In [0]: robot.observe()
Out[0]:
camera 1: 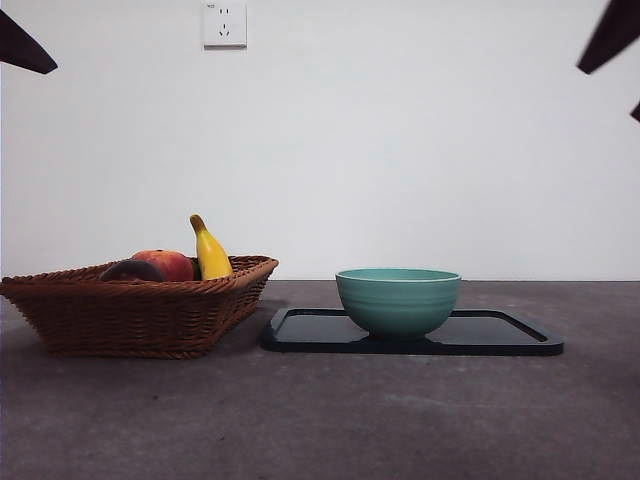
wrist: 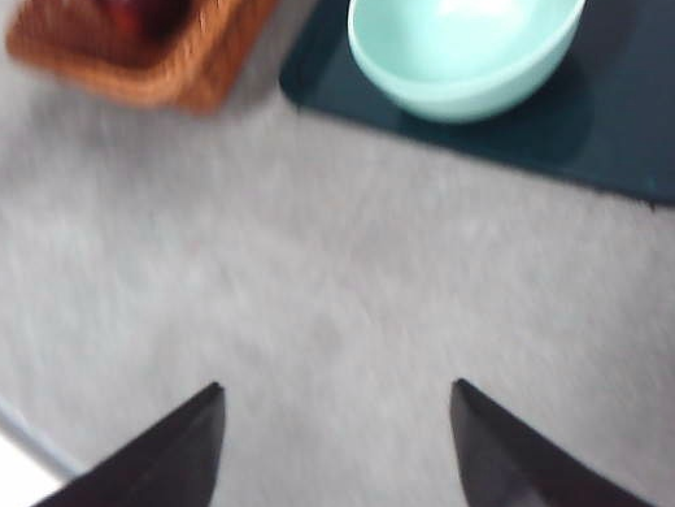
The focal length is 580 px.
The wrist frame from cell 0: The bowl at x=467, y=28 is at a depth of 14.0 in.
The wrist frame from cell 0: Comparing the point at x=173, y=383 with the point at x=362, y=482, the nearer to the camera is the point at x=362, y=482.
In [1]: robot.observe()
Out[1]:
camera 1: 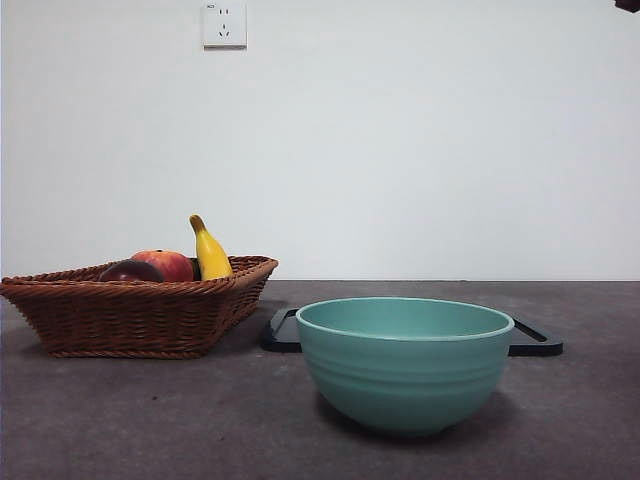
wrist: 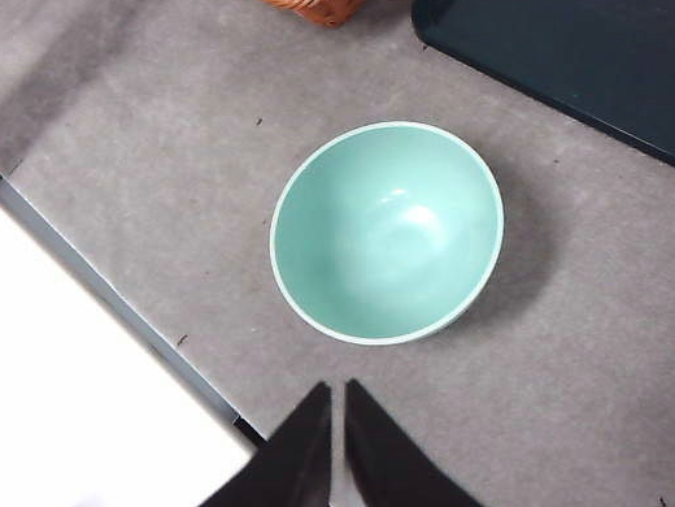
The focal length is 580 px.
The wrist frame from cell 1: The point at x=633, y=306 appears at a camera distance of 11.8 in.
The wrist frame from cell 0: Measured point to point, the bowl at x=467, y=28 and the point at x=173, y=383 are 10.8 in apart.
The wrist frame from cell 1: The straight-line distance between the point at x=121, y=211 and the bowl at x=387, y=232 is 7.9 in.
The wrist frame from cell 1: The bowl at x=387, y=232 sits 13.6 in from the camera.
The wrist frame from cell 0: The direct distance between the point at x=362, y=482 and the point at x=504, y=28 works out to 10.4 in.
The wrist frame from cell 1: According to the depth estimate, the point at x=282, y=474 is 3.3 in from the camera.
